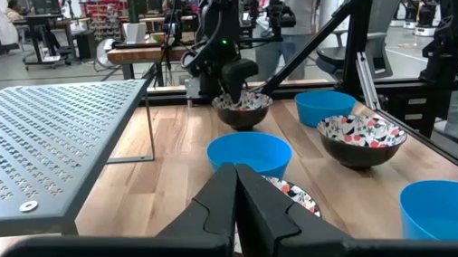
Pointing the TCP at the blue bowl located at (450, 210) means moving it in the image down.
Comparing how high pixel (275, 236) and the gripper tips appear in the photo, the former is lower.
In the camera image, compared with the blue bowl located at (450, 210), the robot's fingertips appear higher.
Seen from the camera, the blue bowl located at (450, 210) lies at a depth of 32 cm.
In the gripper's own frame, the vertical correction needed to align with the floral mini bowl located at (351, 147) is 11 cm down.
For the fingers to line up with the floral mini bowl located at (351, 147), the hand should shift 18 cm right.
